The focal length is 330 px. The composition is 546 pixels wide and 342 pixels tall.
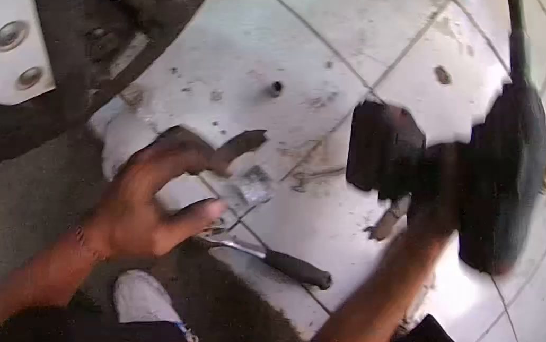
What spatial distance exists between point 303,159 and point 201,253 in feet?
0.750

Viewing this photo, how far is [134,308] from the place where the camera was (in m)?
0.467

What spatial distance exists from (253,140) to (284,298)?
0.878ft

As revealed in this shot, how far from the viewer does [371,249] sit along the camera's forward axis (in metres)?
0.533

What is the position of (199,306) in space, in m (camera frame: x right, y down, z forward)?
(-0.118, 0.236, 0.524)

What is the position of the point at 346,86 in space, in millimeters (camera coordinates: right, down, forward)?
(125, -136, 516)

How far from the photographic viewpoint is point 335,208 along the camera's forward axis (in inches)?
20.73

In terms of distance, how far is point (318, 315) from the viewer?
1.777ft

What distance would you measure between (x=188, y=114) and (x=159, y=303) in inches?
12.09

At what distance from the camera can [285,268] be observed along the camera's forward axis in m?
0.524

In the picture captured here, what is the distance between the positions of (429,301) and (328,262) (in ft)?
0.661

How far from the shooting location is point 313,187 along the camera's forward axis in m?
0.520

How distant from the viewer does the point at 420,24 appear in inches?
20.45

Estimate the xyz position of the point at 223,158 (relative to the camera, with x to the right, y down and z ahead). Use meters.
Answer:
(-0.076, -0.019, 0.501)

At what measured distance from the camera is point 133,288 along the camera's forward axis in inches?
18.77

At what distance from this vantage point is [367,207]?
0.535m
